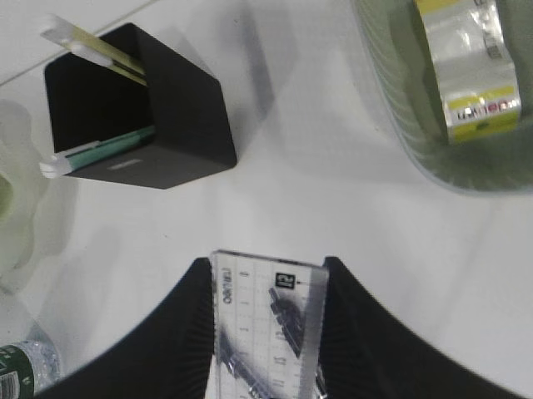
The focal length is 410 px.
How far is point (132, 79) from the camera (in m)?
0.284
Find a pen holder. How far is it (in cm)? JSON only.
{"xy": [95, 104], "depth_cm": 28.8}
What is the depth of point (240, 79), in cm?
32.0
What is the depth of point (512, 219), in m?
0.240
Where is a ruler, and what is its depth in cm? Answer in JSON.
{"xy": [269, 299], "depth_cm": 10.5}
